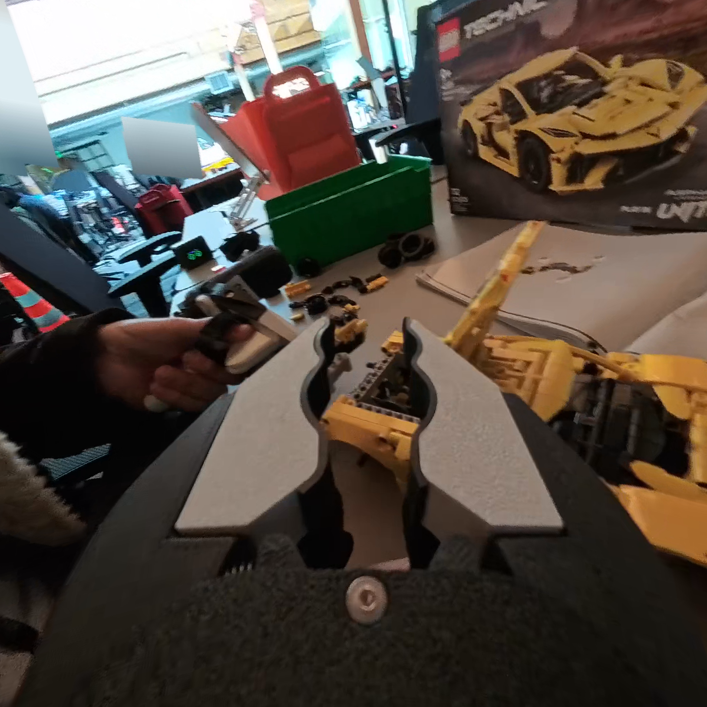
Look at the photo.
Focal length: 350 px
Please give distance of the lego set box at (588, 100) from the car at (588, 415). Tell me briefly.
Around 15.6 in.
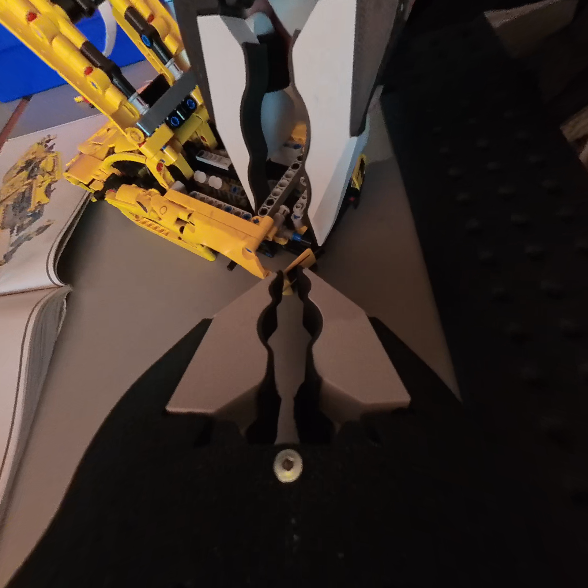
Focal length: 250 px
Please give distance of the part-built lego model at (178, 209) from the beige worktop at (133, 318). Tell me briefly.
Around 3.8 in.
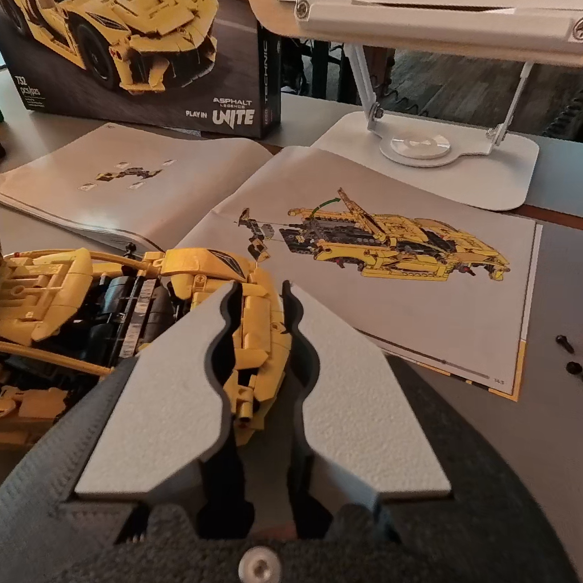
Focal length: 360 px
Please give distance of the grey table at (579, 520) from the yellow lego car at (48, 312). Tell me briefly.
Around 10.8 in.
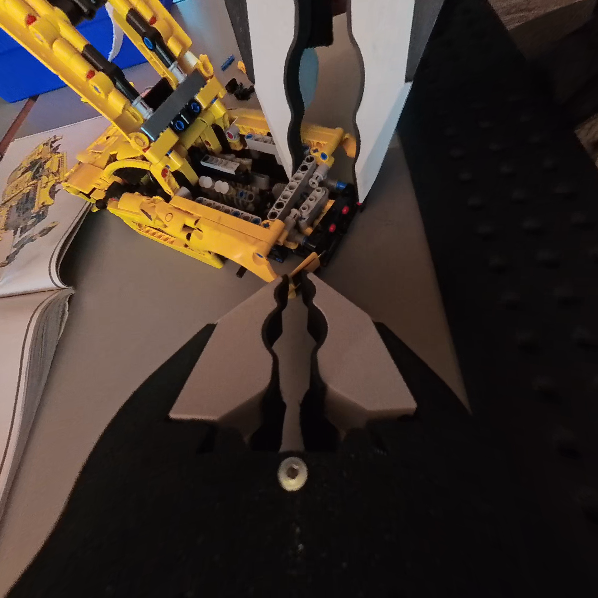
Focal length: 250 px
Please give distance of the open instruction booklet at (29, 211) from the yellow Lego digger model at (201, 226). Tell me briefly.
Around 10.2 in.
